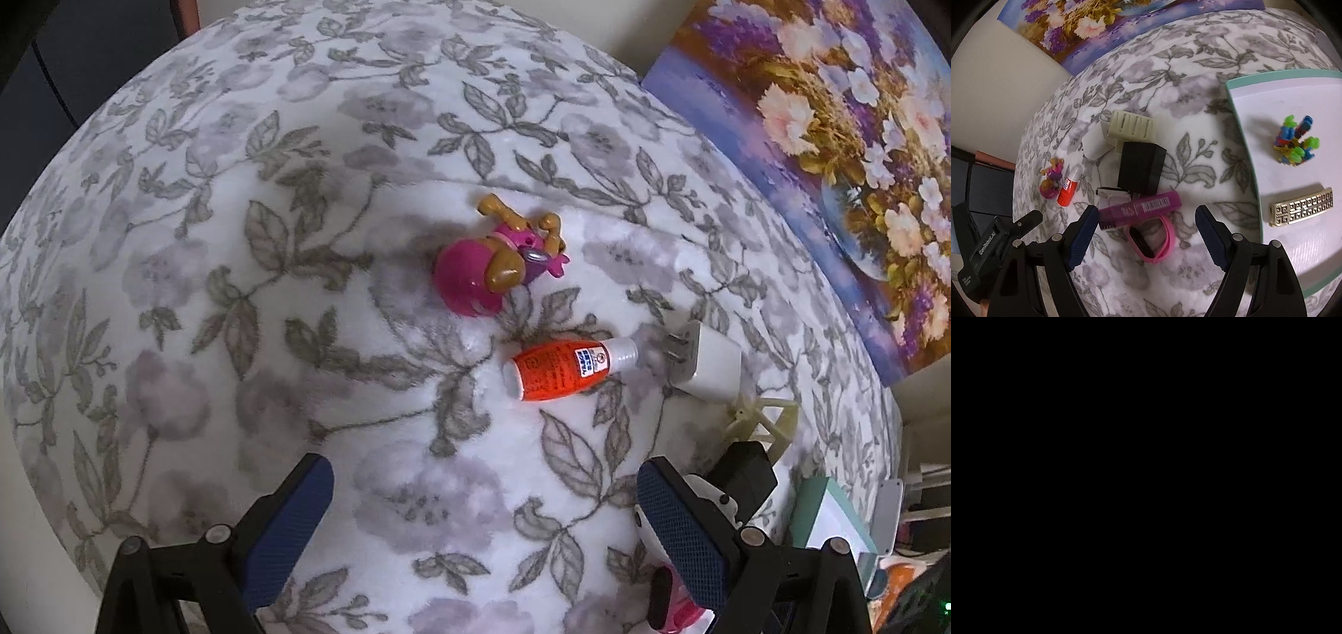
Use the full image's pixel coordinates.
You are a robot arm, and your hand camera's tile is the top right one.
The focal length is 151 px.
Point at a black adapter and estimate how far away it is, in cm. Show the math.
Position in the image: (1140, 168)
Edges: (1119, 167), (1161, 173)
Size in pixels = sqrt((1161 - 1119)**2 + (173 - 167)**2) = 42 px
True size ~ 4.4 cm
Depth = focal length * true size / size in pixels = 151 * 4.4 / 42 = 15.8 cm
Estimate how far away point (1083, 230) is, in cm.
8.3
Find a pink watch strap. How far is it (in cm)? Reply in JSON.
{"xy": [1155, 241], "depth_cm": 14.9}
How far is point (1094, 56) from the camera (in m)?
0.306
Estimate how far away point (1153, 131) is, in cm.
15.6
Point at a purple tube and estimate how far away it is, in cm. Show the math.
Position in the image: (1140, 211)
Edges: (1136, 200), (1142, 220)
Size in pixels = sqrt((1142 - 1136)**2 + (220 - 200)**2) = 21 px
True size ~ 1.9 cm
Depth = focal length * true size / size in pixels = 151 * 1.9 / 21 = 13.7 cm
